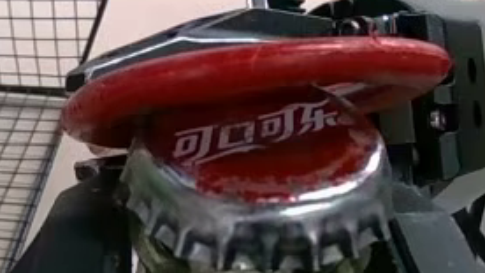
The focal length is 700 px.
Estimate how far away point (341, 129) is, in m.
0.073
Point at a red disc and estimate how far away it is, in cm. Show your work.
Position in the image: (387, 71)
Opposite edges: (64, 113), (448, 58)
Span in pixels = sqrt((448 - 64)^2 + (113 - 58)^2) = 388 px
Actual span: about 4.4 cm
Distance = focal length * actual span / span in pixels = 700 * 4.4 / 388 = 7.9 cm
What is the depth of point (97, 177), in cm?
8.7
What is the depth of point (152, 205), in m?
0.068
